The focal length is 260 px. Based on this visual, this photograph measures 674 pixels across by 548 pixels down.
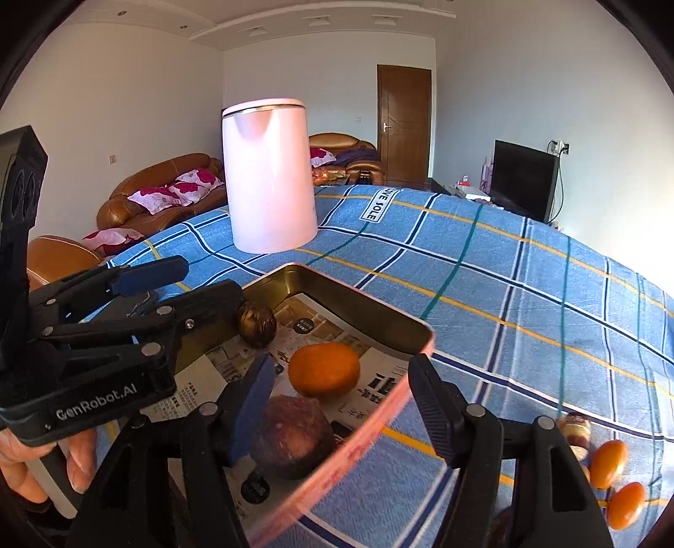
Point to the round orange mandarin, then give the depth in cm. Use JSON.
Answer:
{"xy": [323, 370], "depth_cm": 15.5}

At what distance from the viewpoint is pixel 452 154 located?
290.4 cm

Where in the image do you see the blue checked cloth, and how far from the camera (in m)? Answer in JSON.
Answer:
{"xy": [505, 274], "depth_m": 0.280}

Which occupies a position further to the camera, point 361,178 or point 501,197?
point 361,178

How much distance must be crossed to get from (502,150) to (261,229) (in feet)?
6.416

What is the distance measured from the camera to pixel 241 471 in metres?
0.124

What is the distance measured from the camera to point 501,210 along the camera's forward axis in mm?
328

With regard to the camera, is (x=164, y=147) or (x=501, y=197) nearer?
(x=501, y=197)

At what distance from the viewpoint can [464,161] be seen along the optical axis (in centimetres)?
253.9

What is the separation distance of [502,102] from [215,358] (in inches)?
101.90

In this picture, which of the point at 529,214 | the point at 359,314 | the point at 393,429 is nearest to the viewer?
the point at 393,429

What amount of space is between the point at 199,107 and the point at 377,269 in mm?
4166

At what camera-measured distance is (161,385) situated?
6.6cm

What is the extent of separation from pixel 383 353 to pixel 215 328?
14.2cm

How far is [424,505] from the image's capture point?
0.104 m

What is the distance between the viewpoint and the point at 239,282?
28.9 cm

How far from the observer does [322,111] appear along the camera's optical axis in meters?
3.314

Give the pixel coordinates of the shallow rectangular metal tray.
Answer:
[421,337]

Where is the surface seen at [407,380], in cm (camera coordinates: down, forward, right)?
(5.0, 13.4, 3.7)

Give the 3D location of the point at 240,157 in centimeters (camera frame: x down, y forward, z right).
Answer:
(-17.1, 28.6, -12.8)
